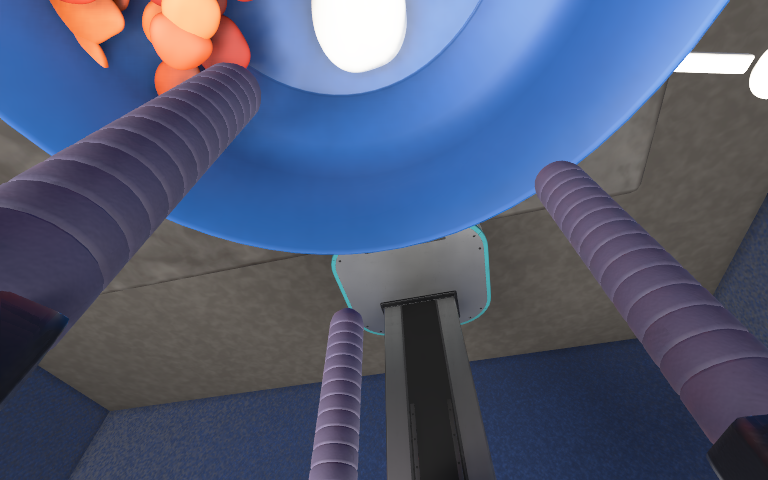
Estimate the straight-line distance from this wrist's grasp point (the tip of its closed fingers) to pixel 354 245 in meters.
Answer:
0.14

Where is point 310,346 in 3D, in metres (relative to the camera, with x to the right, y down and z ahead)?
(-0.384, 0.557, 1.789)

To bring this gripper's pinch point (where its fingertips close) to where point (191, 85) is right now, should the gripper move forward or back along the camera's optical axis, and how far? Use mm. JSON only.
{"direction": "back", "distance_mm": 61}

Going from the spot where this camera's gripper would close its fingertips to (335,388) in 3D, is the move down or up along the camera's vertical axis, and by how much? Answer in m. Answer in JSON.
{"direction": "down", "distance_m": 0.072}

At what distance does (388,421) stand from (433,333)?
11.33 inches

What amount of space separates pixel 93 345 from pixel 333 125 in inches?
84.43

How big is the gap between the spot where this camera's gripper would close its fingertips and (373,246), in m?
0.13

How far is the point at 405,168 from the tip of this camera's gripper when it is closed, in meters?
0.17

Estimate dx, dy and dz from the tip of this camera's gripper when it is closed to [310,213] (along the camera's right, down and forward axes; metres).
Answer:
(-0.061, -0.010, 0.147)

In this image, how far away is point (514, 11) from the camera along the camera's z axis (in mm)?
262

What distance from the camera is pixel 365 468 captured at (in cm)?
160.4

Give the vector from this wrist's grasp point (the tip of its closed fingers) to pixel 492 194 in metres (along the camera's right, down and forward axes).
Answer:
(0.081, -0.021, 0.115)

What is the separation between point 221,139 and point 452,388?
0.96m

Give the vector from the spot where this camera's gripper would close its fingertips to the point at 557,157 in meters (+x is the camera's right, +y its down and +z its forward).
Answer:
(0.119, -0.044, 0.093)

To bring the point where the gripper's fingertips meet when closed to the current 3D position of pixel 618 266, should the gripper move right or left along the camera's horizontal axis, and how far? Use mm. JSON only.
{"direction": "right", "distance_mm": 58}

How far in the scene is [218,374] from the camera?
1945 mm

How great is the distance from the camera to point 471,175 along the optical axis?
0.27 m

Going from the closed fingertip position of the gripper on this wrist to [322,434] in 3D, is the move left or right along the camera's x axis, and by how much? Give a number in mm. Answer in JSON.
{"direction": "left", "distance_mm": 22}

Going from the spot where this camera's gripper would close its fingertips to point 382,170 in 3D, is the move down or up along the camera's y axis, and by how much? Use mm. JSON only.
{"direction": "up", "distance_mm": 50}

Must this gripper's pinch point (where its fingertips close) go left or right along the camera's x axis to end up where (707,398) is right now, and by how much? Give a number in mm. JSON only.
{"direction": "right", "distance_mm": 57}
